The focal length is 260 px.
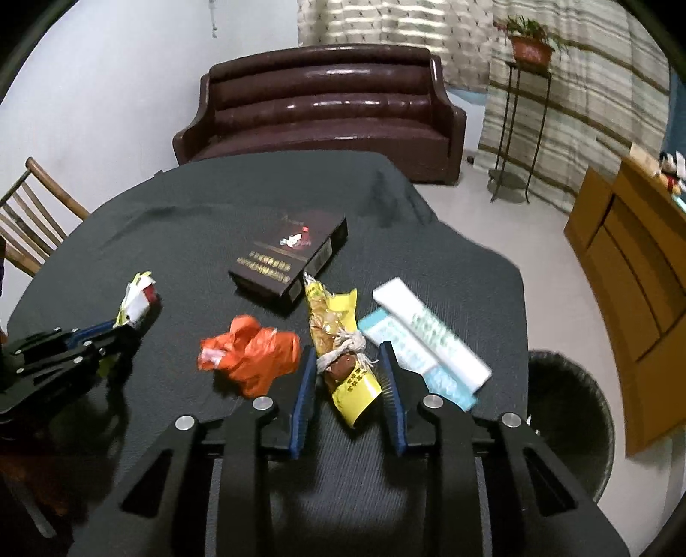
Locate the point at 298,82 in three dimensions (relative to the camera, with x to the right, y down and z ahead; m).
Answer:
(-0.352, -1.500, 1.452)

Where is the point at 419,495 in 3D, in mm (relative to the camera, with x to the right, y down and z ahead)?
(35, 100, 95)

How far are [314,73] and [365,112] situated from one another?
0.503 m

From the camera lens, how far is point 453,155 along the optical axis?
137.0cm

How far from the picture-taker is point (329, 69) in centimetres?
141.2

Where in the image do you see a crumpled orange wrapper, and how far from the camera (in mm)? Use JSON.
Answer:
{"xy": [253, 356], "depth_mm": 116}

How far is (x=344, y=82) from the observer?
4.828ft

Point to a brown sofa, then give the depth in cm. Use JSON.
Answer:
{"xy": [322, 112], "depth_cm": 154.0}

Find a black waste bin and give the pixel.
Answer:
(570, 416)

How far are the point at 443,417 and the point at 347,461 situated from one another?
0.070 metres

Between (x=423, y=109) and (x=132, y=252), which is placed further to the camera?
(x=423, y=109)

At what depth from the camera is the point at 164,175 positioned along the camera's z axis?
462 mm

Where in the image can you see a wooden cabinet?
(630, 274)

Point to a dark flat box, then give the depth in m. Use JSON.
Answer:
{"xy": [290, 257], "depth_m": 0.180}

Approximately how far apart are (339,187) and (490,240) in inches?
43.28

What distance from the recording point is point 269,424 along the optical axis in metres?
0.069

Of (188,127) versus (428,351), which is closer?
(428,351)

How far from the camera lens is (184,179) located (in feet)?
1.367

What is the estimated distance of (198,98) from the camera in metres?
1.414

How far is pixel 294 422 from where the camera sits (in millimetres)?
71

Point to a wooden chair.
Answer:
[30, 223]

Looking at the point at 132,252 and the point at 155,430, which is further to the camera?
the point at 132,252

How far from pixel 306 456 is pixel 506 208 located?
1712 mm
